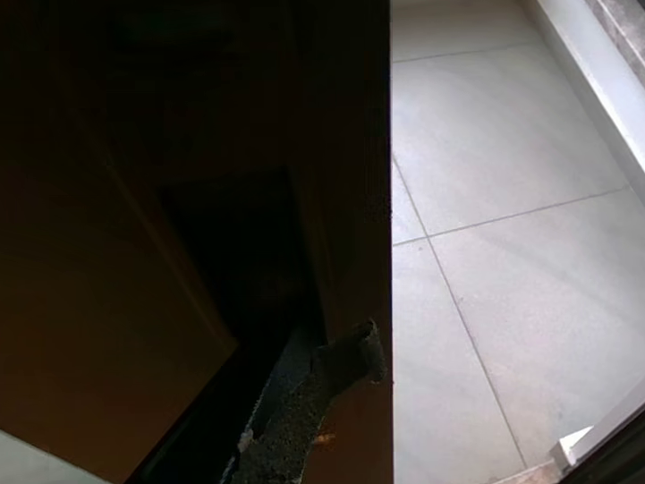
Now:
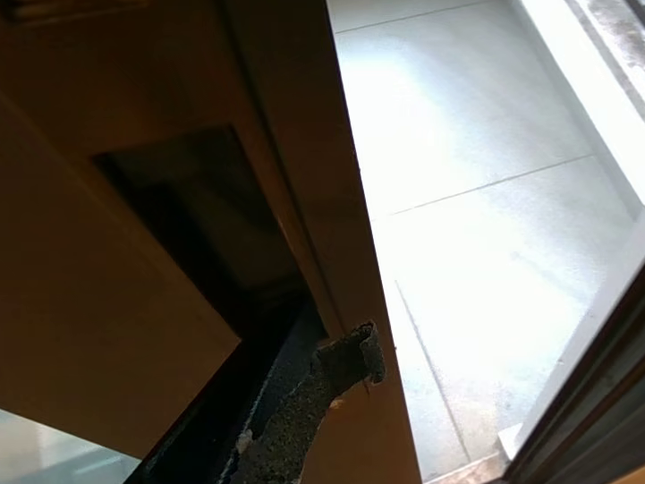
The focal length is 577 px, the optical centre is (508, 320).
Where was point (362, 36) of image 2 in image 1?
[414, 67]
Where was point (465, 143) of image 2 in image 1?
[514, 170]
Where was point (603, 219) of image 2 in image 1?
[641, 247]
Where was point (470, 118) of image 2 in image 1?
[518, 147]
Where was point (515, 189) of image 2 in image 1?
[561, 215]
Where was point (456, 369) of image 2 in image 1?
[511, 380]
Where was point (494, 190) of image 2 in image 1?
[541, 214]
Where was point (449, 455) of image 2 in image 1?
[507, 461]
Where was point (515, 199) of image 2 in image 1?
[561, 223]
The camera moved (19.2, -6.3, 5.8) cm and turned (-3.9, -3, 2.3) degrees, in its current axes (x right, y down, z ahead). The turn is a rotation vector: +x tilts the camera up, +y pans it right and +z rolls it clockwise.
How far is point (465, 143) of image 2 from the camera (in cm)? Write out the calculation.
Same point in image 1: (514, 170)
Lens distortion: small
With the camera's turn undone = (514, 170) rotated by (3.9, 3, -2.3) degrees = (538, 126)
Parallax in x = 538 - 465 = 73 px
Pixels from centre = 538 - 508 = 30 px
Depth = (focal length × move right - pixels from centre × move ahead) / parallax = (577 × 19.2 - 30 × 5.8) / 73 = (11078.4 - 174) / 73 = 10904.4 / 73 = 149.4 cm
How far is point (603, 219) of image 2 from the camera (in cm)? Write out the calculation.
Same point in image 1: (641, 247)
Lens distortion: small
With the camera's turn undone = (641, 247) rotated by (3.9, 3, -2.3) degrees = (671, 199)
Parallax in x = 671 - 603 = 68 px
Pixels from centre = 671 - 508 = 163 px
Depth = (focal length × move right - pixels from centre × move ahead) / parallax = (577 × 19.2 - 163 × 5.8) / 68 = (11078.4 - 945.4) / 68 = 10133 / 68 = 149.0 cm
